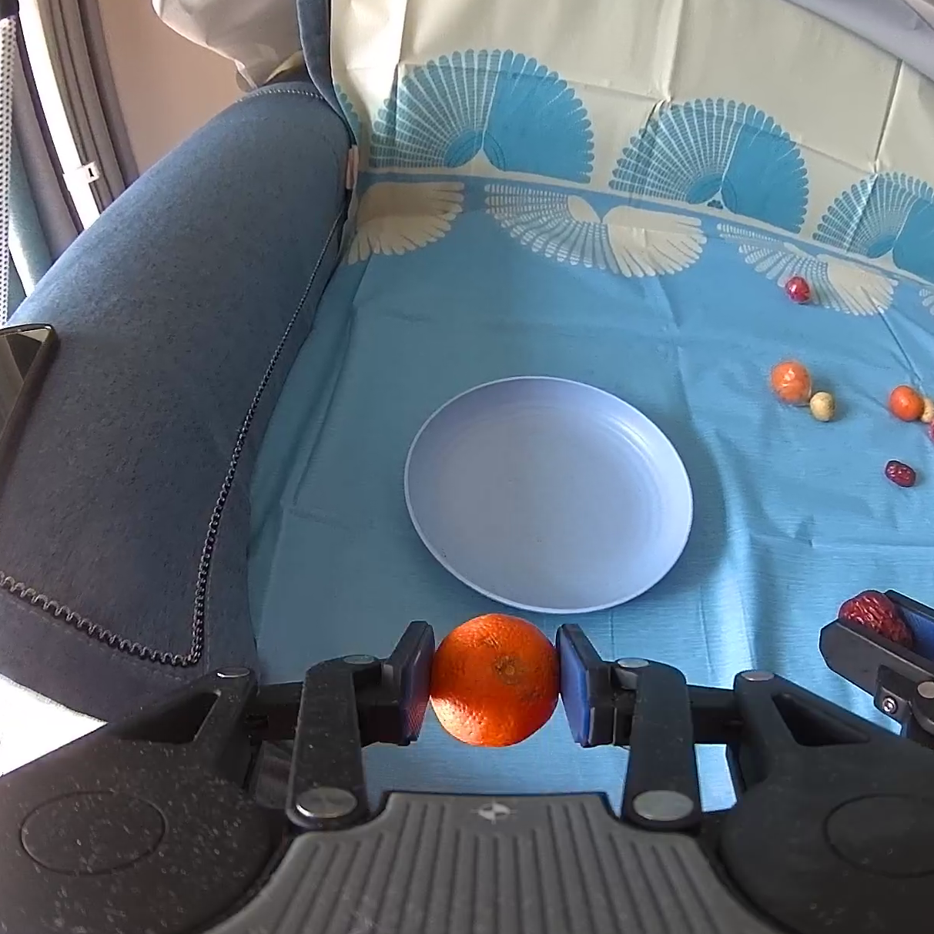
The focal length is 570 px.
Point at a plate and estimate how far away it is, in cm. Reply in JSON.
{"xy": [543, 488], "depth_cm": 40.6}
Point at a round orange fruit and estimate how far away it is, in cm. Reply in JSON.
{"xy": [496, 665], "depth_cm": 12.8}
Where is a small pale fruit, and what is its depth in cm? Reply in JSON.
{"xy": [821, 405], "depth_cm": 46.5}
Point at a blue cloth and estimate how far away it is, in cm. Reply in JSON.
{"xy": [478, 308], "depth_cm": 52.7}
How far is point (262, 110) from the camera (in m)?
0.484
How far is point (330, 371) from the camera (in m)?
0.459
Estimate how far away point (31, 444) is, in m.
0.215
